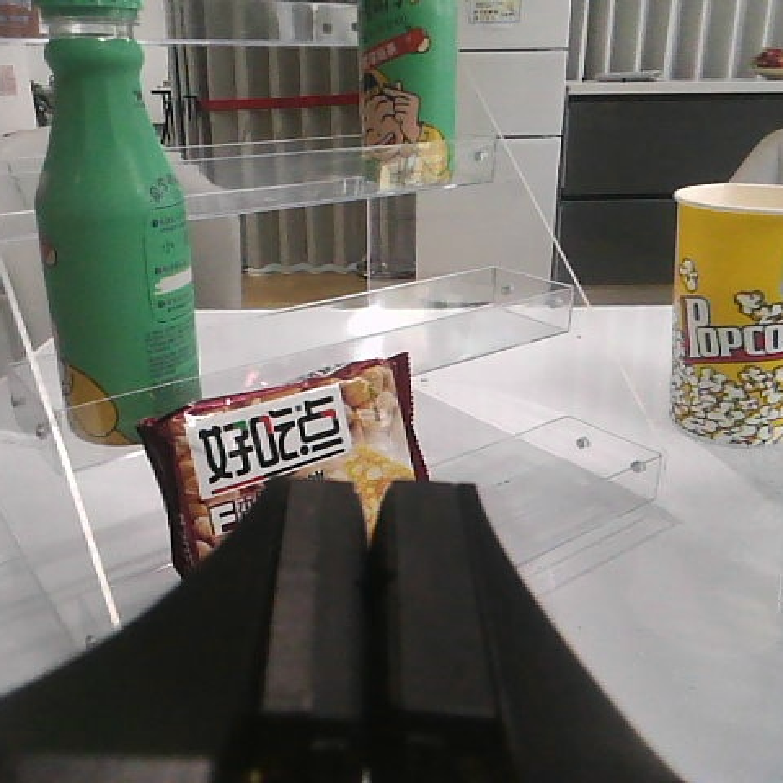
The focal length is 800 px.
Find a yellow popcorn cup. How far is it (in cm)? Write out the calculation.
Location: (743, 343)
Edges: (764, 443), (768, 185)
Size in pixels = √((768 - 764)² + (443 - 185)²) = 258 px
True size ≈ 19.3 cm
Distance from the camera = focal length · true size / size in pixels = 800 · 19.3 / 258 = 59.8 cm
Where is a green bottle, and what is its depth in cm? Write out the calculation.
Location: (108, 199)
Edges: (38, 227), (185, 210)
Size in pixels = √((185 - 38)² + (227 - 210)²) = 148 px
True size ≈ 6.4 cm
Distance from the camera = focal length · true size / size in pixels = 800 · 6.4 / 148 = 34.6 cm
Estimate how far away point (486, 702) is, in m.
0.069
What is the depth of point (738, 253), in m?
0.539
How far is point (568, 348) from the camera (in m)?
0.802
